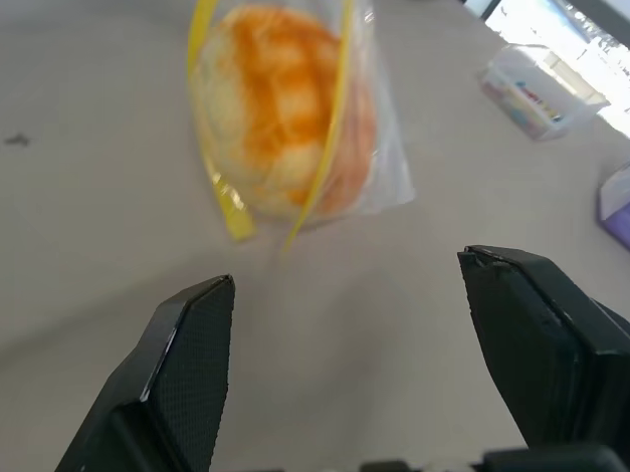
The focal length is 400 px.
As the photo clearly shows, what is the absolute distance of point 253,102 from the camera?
0.138 meters

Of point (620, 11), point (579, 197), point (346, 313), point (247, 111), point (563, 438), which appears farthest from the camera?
point (620, 11)

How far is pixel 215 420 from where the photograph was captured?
81 millimetres

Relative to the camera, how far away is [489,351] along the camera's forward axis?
87 millimetres

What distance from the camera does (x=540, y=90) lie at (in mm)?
402

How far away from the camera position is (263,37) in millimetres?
139

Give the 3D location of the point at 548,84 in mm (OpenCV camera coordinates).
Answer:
(241, -156, 405)

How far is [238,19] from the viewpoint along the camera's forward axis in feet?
0.461

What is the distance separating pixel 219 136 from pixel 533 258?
0.111 m

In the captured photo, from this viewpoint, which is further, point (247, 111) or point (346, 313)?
point (346, 313)

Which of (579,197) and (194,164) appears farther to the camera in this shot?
(579,197)

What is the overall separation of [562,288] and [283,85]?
10.7 centimetres

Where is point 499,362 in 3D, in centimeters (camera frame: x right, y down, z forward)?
(3.8, 2.6, 8.1)

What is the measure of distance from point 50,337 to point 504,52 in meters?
0.432

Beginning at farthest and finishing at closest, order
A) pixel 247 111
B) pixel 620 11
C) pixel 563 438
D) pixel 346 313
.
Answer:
1. pixel 620 11
2. pixel 346 313
3. pixel 247 111
4. pixel 563 438

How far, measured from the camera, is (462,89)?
14.72 inches

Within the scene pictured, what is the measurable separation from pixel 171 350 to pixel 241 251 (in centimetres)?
10.4

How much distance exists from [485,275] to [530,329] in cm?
2.0

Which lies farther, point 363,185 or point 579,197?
point 579,197

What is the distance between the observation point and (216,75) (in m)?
0.141

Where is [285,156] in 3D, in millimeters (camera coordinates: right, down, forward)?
(-10, -28, 138)

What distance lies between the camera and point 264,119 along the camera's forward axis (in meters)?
0.138

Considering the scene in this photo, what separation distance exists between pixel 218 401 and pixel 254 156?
8.6 cm
